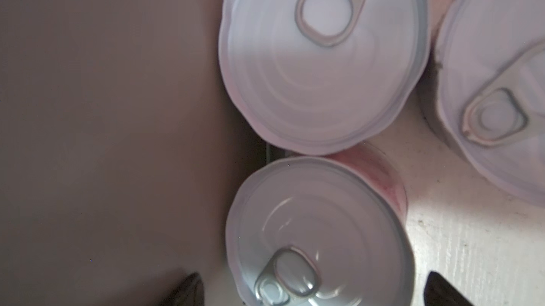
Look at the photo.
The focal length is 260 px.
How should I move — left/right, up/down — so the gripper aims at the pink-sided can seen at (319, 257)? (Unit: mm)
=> 5 millimetres to the right, 7 millimetres up
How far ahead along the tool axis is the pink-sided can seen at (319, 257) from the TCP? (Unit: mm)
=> 7 millimetres
